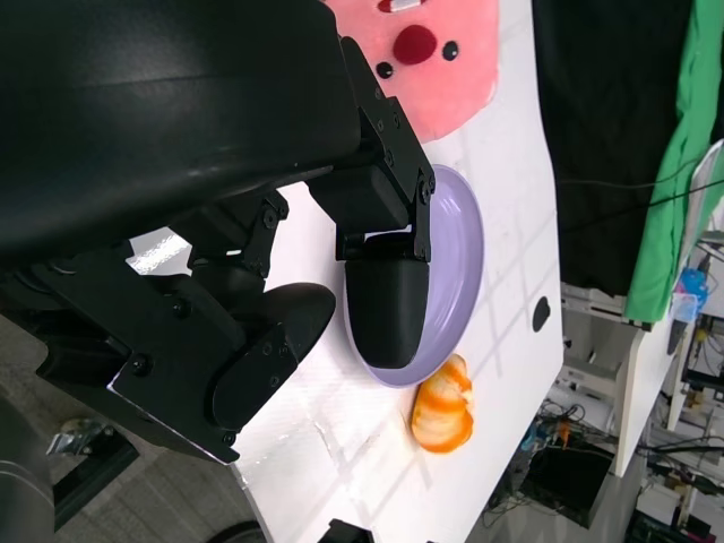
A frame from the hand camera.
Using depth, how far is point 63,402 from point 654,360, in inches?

56.0 in

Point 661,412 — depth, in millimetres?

2529 mm

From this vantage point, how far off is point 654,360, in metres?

1.223 m

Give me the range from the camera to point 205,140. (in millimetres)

62 mm

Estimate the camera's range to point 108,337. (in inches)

2.9 in

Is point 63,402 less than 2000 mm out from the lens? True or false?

true

